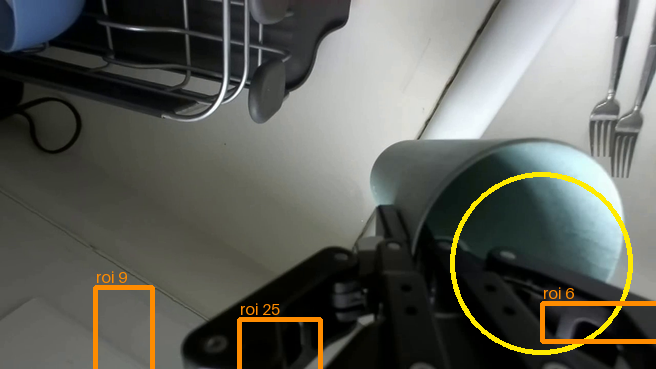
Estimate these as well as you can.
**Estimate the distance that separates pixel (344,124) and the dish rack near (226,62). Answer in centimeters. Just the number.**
13.4

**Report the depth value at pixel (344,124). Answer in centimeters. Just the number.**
36.4

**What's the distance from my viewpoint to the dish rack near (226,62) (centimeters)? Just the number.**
26.6

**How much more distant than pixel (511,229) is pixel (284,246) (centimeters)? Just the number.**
27.0

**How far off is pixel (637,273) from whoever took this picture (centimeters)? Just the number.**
52.6

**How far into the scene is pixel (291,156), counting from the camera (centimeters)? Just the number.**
40.1

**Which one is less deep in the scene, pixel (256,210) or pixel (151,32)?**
pixel (151,32)

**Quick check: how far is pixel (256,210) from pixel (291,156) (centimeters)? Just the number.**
9.1

